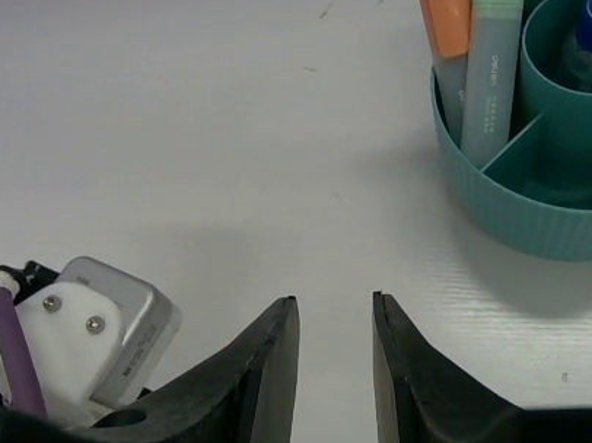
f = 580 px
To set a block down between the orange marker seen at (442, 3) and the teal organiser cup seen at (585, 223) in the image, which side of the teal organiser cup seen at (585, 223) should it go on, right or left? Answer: left
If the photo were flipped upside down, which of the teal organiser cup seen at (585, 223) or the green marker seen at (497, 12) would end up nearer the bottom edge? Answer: the green marker
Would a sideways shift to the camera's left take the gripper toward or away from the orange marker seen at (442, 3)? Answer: away from
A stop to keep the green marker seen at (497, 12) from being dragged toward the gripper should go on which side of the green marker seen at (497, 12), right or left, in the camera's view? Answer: left
